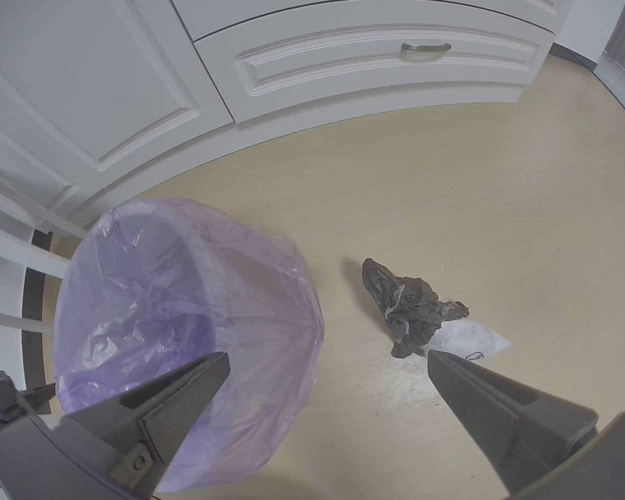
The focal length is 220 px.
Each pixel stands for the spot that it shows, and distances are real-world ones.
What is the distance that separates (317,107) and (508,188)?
44.3 centimetres

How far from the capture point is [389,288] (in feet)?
0.79

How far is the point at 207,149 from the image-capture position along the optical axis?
44.2cm

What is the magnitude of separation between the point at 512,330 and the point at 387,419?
25.4 centimetres

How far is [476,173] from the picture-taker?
363 mm

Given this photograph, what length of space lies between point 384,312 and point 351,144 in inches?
13.97

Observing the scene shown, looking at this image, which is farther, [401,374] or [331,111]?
[331,111]

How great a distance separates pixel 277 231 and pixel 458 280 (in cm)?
32.8

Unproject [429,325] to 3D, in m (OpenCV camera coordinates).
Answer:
(0.115, 0.075, 0.189)

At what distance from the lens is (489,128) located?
0.40 m

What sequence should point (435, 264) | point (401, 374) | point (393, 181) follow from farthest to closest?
point (393, 181), point (435, 264), point (401, 374)

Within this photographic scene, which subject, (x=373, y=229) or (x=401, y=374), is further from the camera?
(x=373, y=229)

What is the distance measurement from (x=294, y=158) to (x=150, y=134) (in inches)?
12.34

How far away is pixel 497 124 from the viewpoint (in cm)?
39.7

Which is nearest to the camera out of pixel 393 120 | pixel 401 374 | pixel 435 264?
pixel 401 374

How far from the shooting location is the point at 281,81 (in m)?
0.33

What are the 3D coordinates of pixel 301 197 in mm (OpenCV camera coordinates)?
(-20, -100, 408)

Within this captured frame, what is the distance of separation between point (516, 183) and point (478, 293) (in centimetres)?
27.9

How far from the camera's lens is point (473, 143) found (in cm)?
38.7

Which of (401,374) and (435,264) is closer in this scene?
(401,374)

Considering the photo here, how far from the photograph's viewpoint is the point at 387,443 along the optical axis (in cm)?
24.9

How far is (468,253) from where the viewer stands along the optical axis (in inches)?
12.61

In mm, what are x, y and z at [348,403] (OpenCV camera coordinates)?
(53, 234, 282)
